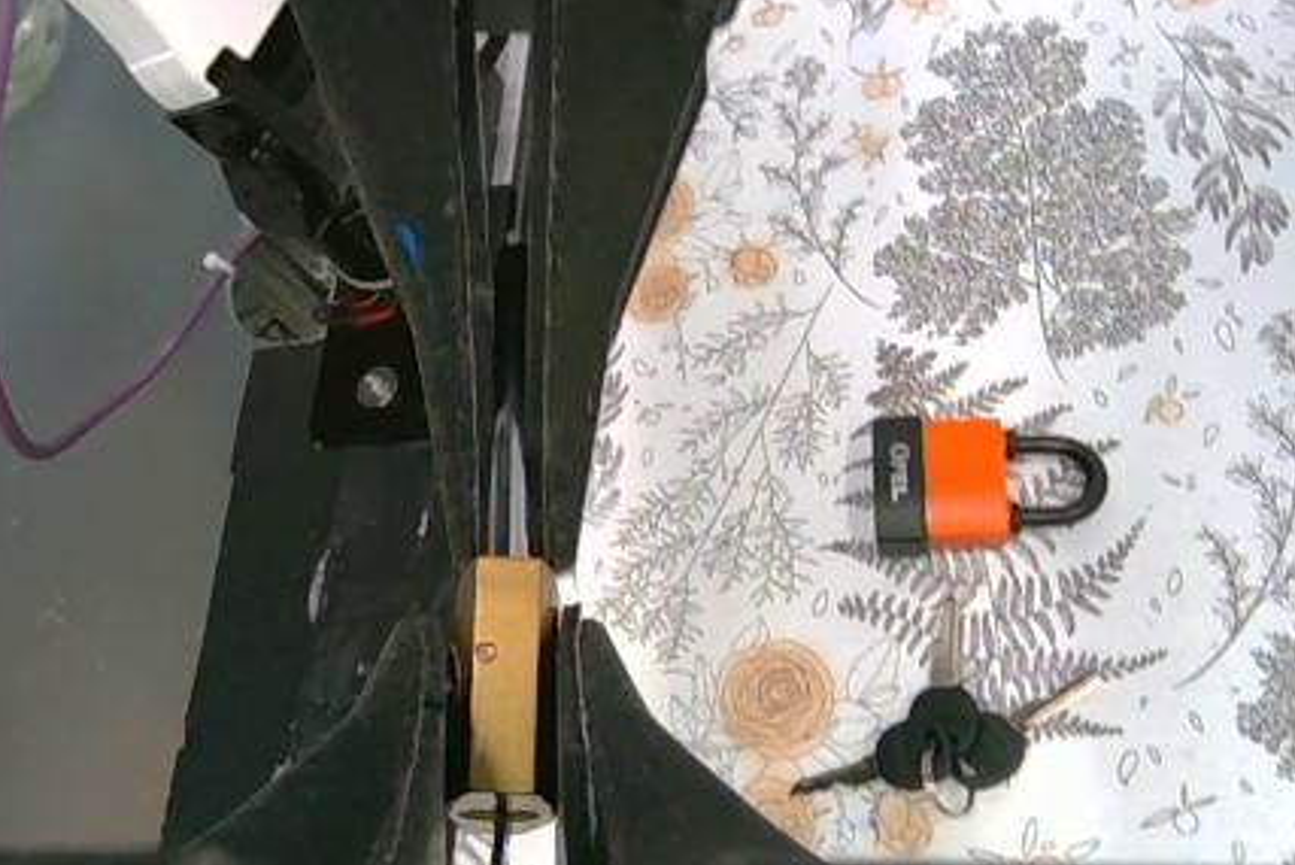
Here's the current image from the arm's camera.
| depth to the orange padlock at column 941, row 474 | 15.2 inches. |
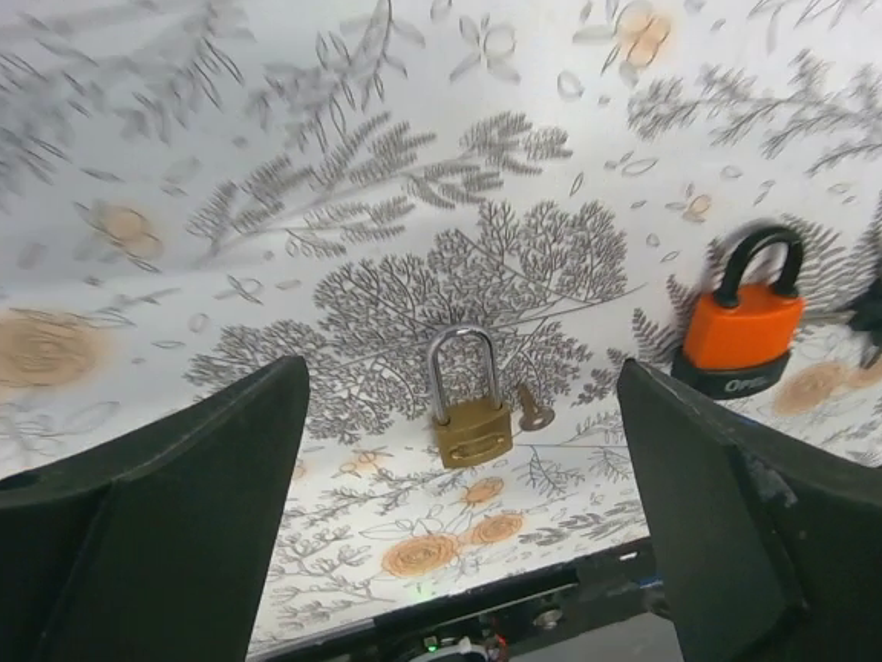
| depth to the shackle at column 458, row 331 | 8.2 inches. |
